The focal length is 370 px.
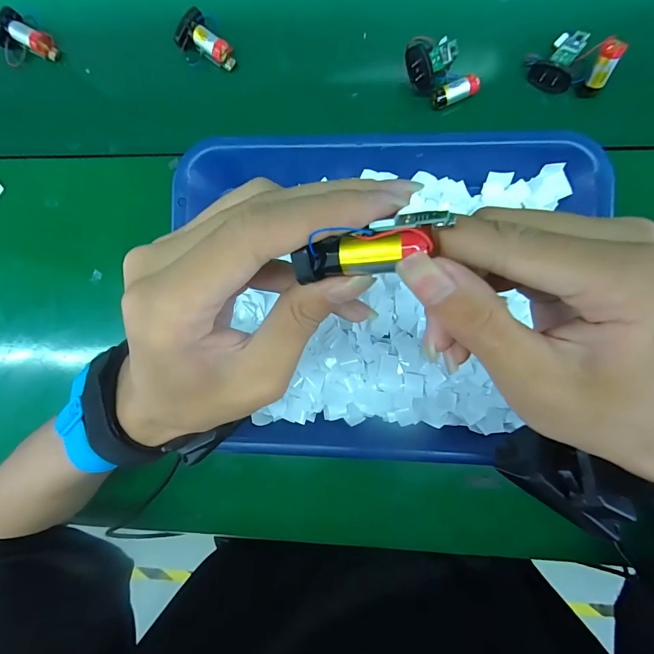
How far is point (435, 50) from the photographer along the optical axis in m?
0.30

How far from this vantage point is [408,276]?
4.69 inches

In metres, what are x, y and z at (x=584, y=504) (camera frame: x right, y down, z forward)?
(0.121, 0.083, 0.175)

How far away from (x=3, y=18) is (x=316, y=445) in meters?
0.47

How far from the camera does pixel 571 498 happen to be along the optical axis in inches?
7.11

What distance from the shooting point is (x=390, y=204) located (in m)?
0.12

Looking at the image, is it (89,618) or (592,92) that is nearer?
(89,618)

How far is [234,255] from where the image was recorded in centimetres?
11.0

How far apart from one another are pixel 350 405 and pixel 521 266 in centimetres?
22.4

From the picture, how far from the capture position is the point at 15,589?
0.23m

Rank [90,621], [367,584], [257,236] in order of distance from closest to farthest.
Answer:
1. [257,236]
2. [90,621]
3. [367,584]

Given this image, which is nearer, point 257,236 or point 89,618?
point 257,236

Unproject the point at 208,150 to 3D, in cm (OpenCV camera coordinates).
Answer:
(-9.5, -14.2, 30.2)

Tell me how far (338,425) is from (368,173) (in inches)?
8.31

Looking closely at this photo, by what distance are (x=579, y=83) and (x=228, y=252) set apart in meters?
0.35

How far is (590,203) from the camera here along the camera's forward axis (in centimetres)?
28.6

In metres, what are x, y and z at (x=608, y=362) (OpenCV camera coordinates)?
(0.089, 0.011, 0.118)

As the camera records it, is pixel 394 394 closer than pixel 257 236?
No

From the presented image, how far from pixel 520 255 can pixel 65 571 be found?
0.33 metres

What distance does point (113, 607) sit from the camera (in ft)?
0.80

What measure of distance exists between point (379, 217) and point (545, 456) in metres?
0.15

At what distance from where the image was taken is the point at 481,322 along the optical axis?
0.12 m

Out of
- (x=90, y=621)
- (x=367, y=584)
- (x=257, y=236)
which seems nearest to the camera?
(x=257, y=236)
